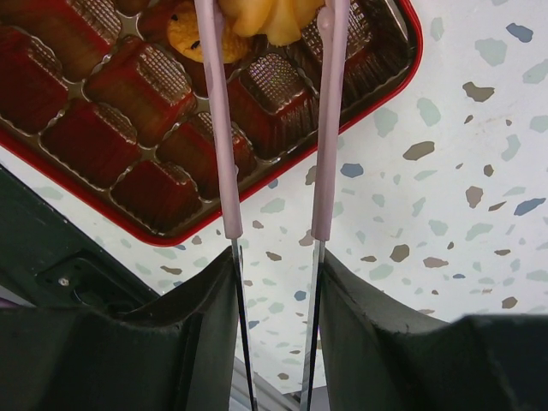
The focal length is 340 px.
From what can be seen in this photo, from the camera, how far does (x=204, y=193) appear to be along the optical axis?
0.19 meters

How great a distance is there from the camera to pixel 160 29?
14.7 centimetres

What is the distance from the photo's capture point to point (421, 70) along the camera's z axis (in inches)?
7.57

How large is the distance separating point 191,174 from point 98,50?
0.266 feet

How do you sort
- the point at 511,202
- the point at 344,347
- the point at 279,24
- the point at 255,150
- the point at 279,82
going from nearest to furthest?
the point at 344,347, the point at 279,24, the point at 255,150, the point at 279,82, the point at 511,202

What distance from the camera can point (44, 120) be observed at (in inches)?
7.07

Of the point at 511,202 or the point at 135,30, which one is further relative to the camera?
the point at 511,202

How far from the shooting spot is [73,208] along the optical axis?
0.27 meters

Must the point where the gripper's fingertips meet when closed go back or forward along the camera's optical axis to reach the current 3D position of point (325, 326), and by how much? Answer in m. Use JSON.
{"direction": "back", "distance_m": 0.037}

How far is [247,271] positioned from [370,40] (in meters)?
0.21

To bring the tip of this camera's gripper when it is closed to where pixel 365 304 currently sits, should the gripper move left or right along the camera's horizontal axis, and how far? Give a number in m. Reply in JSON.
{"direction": "right", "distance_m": 0.022}

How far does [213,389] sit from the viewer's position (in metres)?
0.09

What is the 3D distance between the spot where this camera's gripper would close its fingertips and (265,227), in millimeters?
124

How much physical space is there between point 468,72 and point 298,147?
113 millimetres

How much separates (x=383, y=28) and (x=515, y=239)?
21.8 cm

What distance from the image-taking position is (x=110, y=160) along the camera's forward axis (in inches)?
7.98

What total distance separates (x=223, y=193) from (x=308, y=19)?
7.9cm

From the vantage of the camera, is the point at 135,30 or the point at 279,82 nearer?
the point at 135,30

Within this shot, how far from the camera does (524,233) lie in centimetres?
26.7

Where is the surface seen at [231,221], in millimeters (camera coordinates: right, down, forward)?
(-17, 4, 117)

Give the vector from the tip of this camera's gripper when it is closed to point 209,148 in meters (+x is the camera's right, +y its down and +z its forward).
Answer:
(-0.045, -0.058, 0.068)

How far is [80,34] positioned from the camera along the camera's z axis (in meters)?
0.17

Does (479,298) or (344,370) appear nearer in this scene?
(344,370)

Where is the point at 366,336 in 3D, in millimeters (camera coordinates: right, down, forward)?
(16, 23, 61)

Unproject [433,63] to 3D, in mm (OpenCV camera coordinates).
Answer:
(87, -84, 190)

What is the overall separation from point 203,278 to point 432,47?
175mm

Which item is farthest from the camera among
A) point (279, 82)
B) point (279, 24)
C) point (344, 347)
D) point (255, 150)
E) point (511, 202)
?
point (511, 202)
